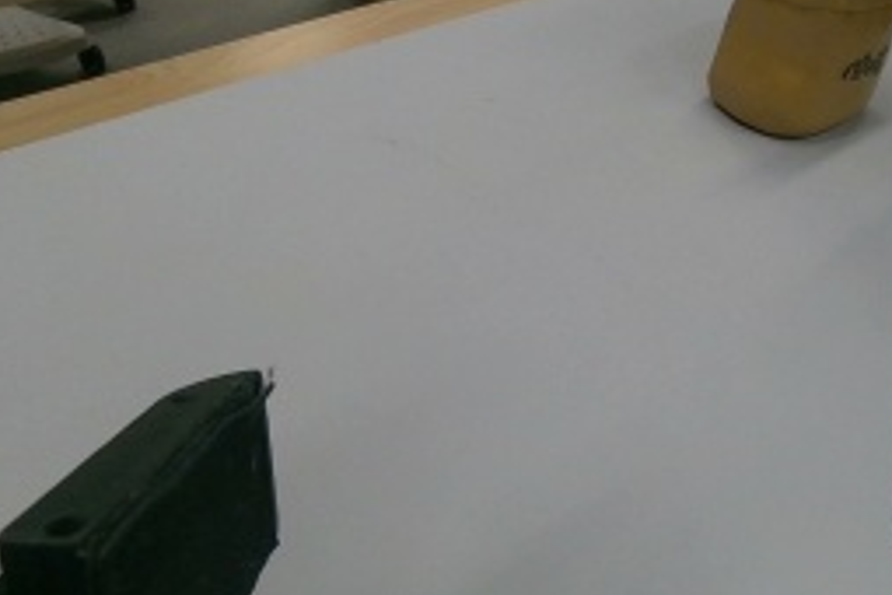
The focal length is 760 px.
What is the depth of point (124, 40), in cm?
175.7
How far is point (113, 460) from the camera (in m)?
0.07
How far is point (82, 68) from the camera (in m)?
1.64
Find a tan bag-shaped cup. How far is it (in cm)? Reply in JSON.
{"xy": [813, 15], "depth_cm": 32.0}
